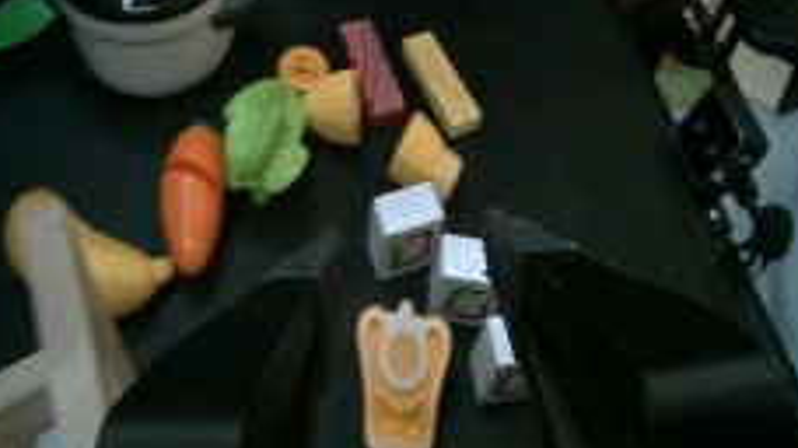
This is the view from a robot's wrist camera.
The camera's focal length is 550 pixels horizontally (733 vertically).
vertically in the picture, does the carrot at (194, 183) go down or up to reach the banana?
Down.

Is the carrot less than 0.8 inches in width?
No.

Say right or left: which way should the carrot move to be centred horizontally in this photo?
Right.

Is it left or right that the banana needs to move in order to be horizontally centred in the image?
Right.

